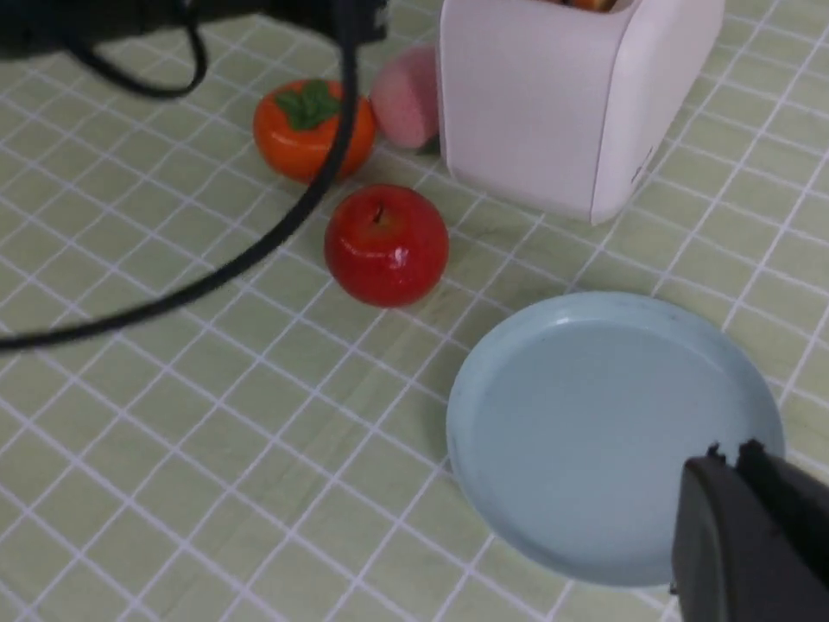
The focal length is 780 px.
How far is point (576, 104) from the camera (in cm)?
44.8
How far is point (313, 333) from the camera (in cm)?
53.3
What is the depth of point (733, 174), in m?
0.566
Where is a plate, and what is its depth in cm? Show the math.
Pixel: (604, 383)
Opposite edges: (505, 540), (701, 318)
Size in pixels = sqrt((701 - 505)^2 + (540 - 318)^2) = 296 px
Actual size ≈ 18.2 cm
Distance from the camera = focal length * actual size / size in pixels = 780 * 18.2 / 296 = 48.0 cm
